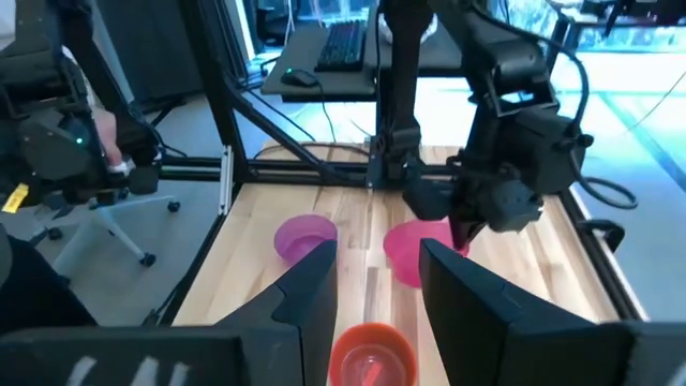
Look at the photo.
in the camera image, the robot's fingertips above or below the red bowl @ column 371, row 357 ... above
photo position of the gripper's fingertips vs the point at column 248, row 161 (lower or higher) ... lower
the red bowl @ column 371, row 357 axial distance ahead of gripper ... 11.2 in
